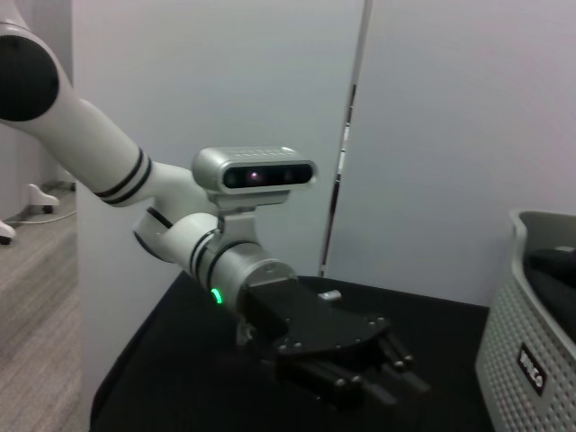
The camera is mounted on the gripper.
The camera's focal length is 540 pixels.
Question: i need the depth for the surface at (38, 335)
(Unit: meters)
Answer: 1.607m

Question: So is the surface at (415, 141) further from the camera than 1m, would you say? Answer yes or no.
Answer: no

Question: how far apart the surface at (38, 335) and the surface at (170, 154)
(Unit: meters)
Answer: 1.126m

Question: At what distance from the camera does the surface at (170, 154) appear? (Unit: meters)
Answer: 0.742m

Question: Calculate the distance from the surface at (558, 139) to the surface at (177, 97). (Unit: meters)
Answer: 0.485m

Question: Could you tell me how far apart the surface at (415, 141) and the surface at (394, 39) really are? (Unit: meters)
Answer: 0.129m

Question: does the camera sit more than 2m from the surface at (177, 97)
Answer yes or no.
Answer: no

